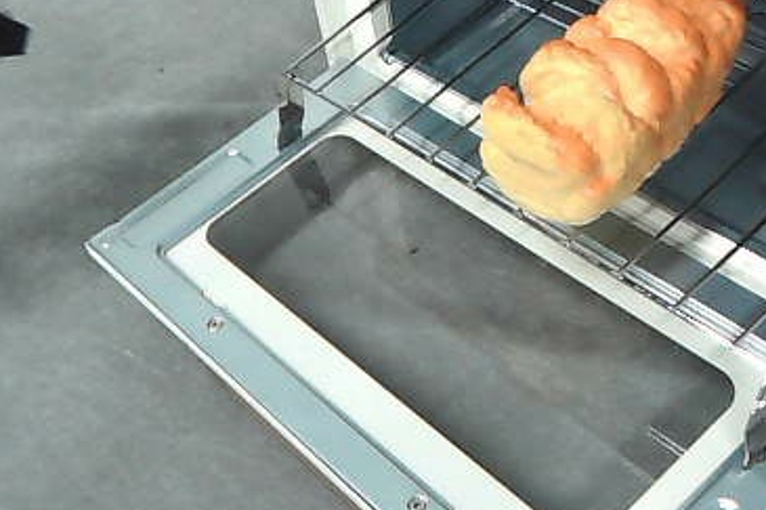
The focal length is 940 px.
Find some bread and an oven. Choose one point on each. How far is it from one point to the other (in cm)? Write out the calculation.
Bread: at (611, 99), depth: about 31.9 cm
Oven: at (536, 397), depth: about 40.0 cm
Offset in the image plane: about 10.4 cm
Depth offset = 40.0 - 31.9 = 8.1 cm
Straight-line distance = sqrt(offset in the image plane^2 + depth offset^2) = sqrt(10.4^2 + 8.1^2) = 13.2 cm
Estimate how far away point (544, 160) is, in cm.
31.7
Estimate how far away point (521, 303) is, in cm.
42.8
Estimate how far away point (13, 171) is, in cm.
53.6
